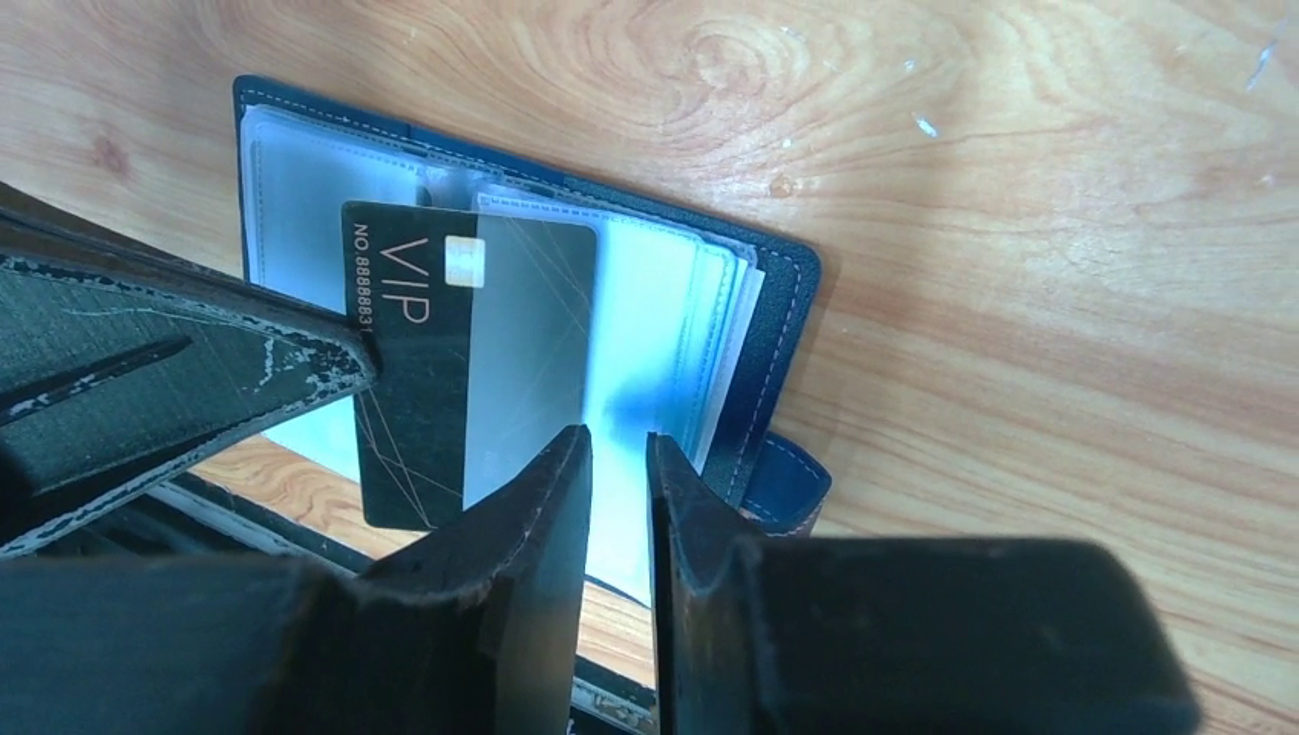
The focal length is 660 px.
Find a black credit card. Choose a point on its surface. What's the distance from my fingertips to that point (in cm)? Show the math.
Where the fingertips would meet: pixel (616, 443), depth ≈ 14.9 cm
Black credit card: pixel (471, 284), depth ≈ 14.3 cm
Ahead = object depth - fingertip depth = 14.3 - 14.9 = -0.6 cm
Right of the fingertips ≈ -3.2 cm
Down from the fingertips ≈ -3.5 cm
Total distance = √(ahead² + right² + down²) = √((-0.6)² + (-3.2)² + (-3.5)²) = 4.8 cm
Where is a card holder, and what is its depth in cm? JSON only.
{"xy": [765, 475], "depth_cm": 14.9}
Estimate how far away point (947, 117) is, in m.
0.115
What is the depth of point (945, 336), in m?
0.127
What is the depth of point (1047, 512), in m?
0.130
